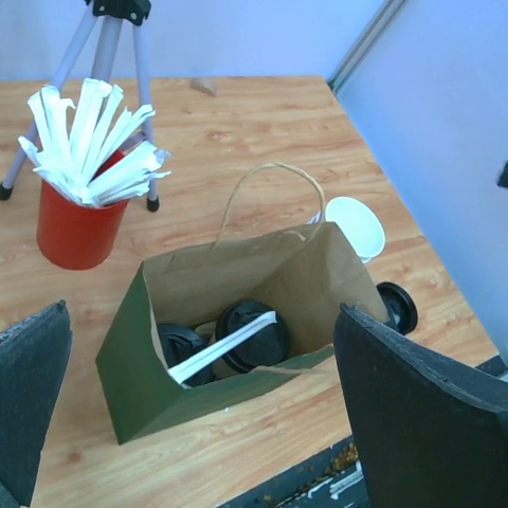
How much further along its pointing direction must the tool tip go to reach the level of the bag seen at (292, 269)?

The forward distance from the fingertips along the approach axis to the bag seen at (292, 269) is 232 millimeters.

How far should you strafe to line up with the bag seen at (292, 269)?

The sideways correction needed to align the end effector with the bag seen at (292, 269) is 97 millimeters to the right.

